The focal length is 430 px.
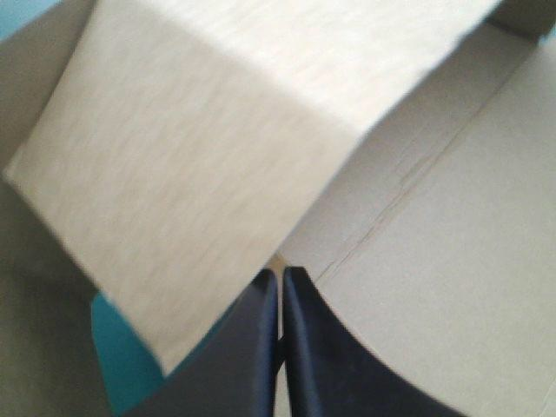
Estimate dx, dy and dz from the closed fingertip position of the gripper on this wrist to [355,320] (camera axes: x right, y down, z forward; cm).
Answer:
(5.9, 6.8, 20.3)

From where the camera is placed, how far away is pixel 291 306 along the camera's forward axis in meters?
0.094

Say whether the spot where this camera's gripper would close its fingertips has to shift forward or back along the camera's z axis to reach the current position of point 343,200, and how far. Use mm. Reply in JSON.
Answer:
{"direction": "forward", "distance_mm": 217}

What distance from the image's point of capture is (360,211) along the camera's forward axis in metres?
0.335

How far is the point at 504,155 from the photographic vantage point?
1.115 ft

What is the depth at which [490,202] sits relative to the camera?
1.097ft

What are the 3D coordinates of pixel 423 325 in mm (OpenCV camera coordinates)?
(111, 103, 322)

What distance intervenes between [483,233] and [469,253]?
0.019 m

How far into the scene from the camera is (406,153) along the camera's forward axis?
341 mm

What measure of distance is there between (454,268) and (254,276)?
0.263m

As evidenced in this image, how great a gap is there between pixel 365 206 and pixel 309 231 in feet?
0.157

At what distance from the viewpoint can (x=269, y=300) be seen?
0.318 feet

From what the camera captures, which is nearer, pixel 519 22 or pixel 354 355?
pixel 354 355

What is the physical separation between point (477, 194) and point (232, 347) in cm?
30.6

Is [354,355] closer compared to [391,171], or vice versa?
[354,355]

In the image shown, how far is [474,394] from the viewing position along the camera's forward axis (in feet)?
1.034

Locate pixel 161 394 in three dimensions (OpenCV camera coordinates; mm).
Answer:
(-17, 31, 64)

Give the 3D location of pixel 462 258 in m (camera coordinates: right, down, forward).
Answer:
(0.143, 0.054, 0.329)

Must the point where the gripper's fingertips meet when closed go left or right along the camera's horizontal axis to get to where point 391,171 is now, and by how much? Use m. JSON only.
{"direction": "right", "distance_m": 0.090}

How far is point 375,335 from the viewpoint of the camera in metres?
0.321

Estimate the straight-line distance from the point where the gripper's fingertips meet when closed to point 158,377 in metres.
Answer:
0.241

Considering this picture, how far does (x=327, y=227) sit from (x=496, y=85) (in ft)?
0.586

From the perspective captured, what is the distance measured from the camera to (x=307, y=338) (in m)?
0.081

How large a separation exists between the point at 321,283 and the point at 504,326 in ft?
0.453
